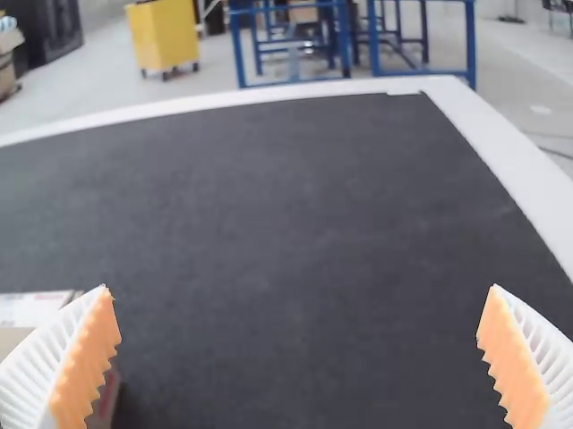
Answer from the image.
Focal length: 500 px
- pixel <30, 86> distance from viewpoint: 568.7 centimeters.
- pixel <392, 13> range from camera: 563.3 centimeters.
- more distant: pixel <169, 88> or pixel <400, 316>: Pixel <169, 88>.
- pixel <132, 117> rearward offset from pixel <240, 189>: 37.5 centimeters.
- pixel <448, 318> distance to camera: 37.7 centimeters.
